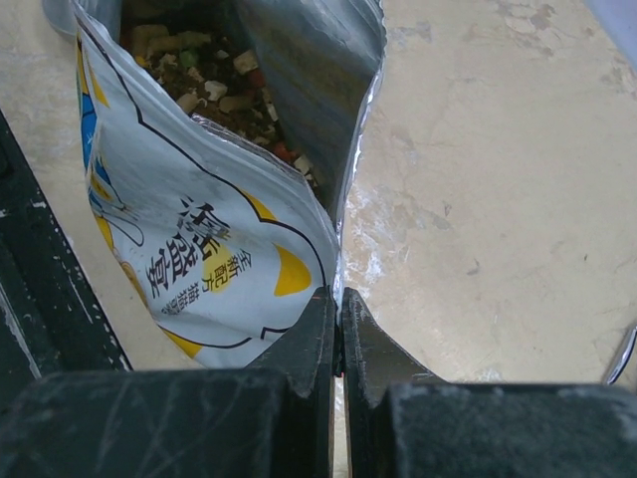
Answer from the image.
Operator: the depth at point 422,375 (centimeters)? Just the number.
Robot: 7.6
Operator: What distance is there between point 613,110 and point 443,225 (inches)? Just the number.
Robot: 11.7
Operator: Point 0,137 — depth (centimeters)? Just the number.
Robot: 42.1
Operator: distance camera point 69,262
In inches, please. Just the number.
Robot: 15.7
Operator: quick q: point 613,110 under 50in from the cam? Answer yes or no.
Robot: Yes
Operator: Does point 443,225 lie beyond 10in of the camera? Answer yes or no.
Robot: Yes
